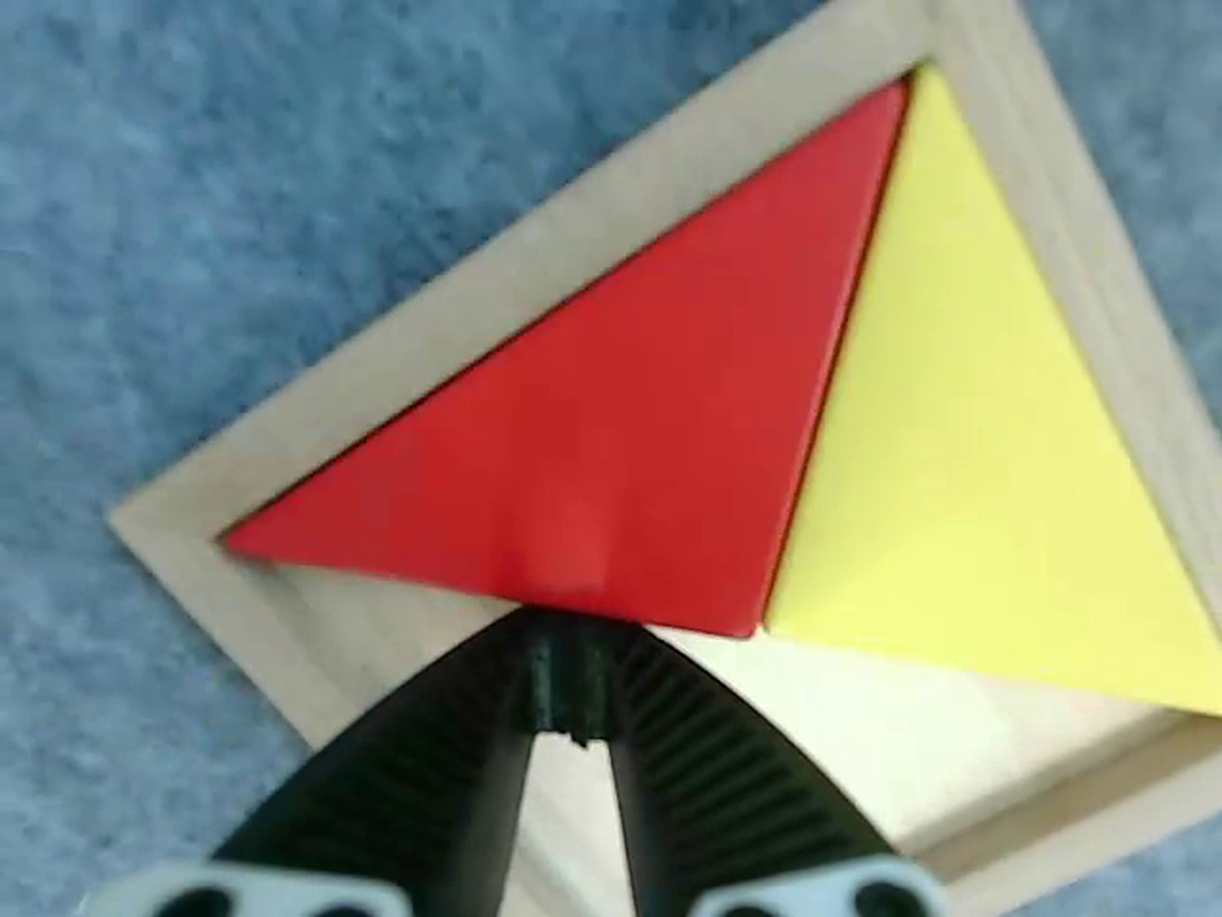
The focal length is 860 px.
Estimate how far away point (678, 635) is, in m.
0.122
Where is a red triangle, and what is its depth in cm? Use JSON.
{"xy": [608, 469], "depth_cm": 10.5}
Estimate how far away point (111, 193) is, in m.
0.103
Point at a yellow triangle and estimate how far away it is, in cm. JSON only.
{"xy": [978, 530], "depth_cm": 10.8}
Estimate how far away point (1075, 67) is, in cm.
9.9
